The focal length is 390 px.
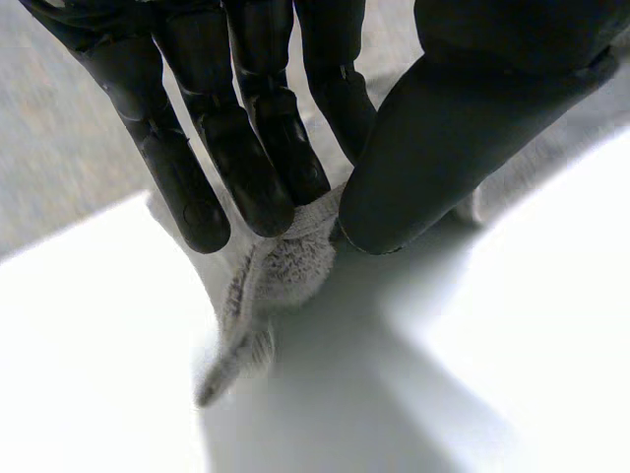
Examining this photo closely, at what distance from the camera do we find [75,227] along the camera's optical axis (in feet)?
1.84

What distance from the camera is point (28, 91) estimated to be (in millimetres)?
508

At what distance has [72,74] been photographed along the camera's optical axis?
1.713ft

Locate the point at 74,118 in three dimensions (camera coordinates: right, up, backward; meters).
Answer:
(-0.340, 0.170, -0.538)

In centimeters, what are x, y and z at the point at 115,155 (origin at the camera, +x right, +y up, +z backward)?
(-30.0, 12.7, -57.5)

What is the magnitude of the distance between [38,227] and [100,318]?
0.32 m

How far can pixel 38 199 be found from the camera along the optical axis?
1.805ft

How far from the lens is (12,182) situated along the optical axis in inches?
20.90

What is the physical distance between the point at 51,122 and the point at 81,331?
0.35 meters

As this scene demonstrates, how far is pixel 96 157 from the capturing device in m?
0.56

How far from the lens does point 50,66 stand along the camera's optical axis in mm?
510

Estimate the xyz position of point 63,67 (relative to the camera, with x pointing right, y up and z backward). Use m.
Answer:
(-0.340, 0.232, -0.516)

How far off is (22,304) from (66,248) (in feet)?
0.36

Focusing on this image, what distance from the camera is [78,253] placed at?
464mm

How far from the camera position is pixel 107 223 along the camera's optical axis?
0.52m

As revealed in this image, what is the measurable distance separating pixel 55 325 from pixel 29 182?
0.30 m
